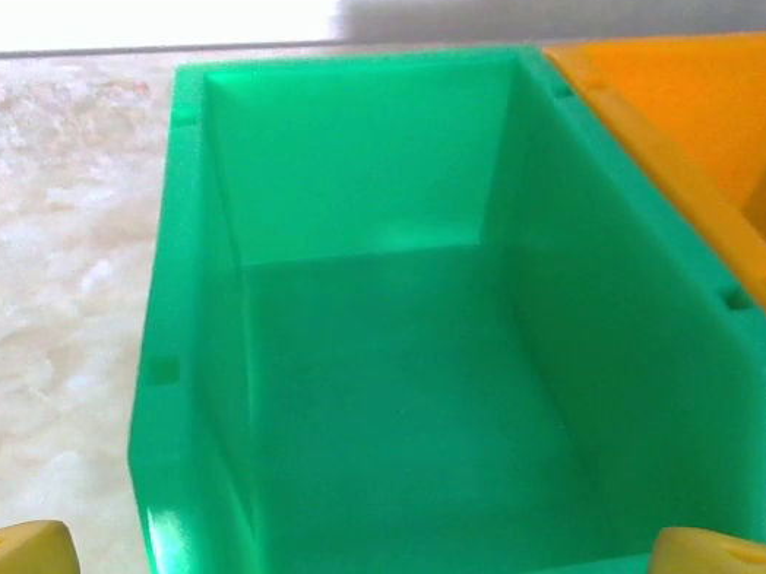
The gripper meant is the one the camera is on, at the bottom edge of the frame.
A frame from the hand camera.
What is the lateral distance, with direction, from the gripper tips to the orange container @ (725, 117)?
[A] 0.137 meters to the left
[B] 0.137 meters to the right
B
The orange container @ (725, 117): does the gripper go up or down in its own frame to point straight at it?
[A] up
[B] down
A
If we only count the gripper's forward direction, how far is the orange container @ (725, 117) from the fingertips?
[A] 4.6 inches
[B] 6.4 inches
B
